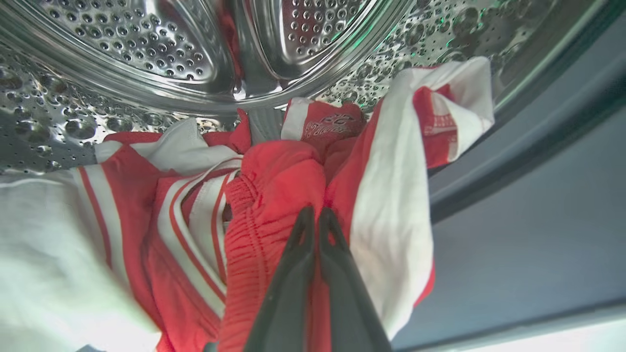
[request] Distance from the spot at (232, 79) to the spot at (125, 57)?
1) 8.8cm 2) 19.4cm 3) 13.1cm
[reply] 3
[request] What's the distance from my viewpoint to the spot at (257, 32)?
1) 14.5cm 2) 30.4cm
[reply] 2
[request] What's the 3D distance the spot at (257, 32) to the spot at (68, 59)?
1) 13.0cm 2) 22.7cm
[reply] 2
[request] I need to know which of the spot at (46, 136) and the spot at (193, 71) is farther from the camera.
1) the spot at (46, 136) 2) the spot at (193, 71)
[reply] 2
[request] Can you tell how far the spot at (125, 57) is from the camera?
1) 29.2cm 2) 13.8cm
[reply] 1
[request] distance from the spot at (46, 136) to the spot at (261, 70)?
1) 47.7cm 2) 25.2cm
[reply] 2
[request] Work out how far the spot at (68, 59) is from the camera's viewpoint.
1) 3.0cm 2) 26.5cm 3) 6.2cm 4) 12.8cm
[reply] 2
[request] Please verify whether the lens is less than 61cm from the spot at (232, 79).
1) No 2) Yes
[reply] 2
